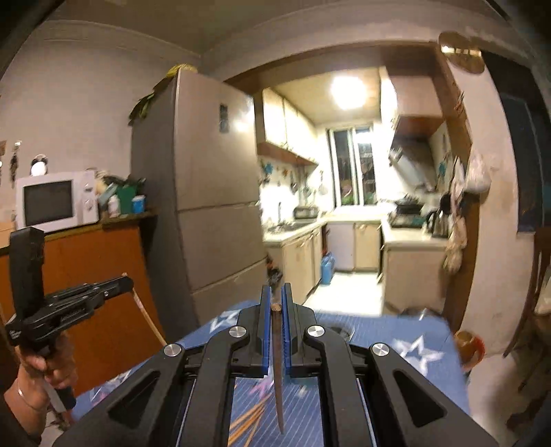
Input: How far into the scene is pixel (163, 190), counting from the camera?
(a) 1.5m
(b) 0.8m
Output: (b)
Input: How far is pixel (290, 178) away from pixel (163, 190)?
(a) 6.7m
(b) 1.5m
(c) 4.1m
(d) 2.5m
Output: (d)
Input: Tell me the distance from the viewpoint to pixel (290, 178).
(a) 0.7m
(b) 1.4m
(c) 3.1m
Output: (c)
